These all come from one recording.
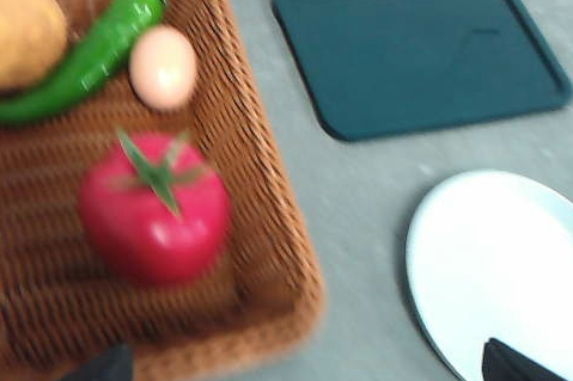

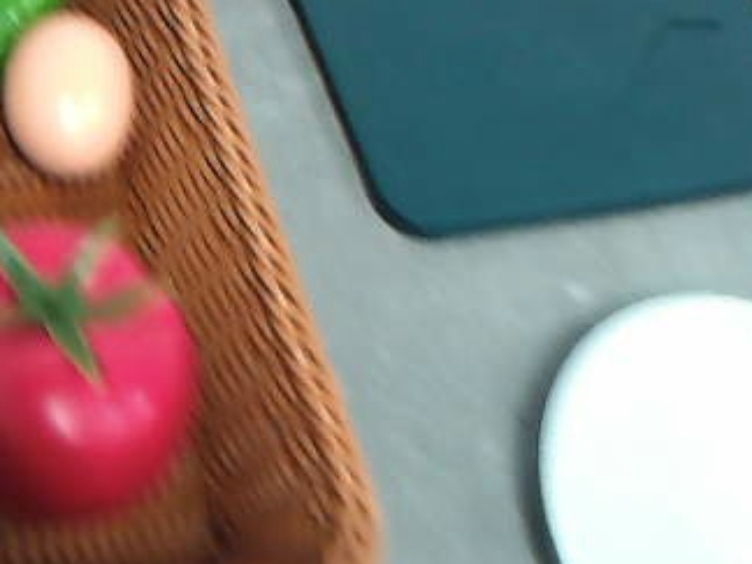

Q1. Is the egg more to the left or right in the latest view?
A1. left

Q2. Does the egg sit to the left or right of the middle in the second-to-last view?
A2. left

